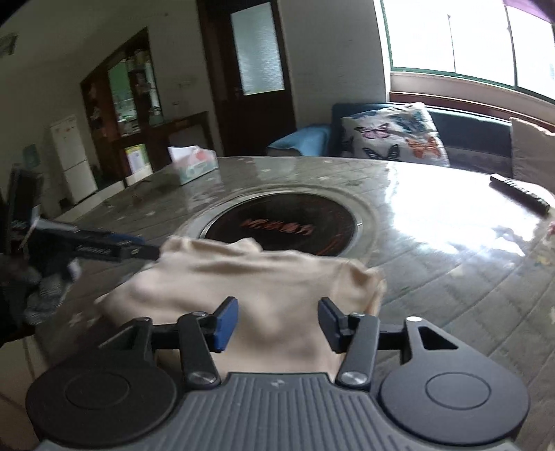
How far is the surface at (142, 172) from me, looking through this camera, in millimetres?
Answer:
About 3862mm.
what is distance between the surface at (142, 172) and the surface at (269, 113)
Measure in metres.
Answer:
Approximately 2.752m.
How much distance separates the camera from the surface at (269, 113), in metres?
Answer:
Estimated at 2.261m.
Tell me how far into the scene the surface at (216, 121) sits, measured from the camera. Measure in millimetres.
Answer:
Maybe 2393mm.
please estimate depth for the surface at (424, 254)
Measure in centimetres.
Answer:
Around 27.3cm.
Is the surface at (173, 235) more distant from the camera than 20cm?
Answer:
yes
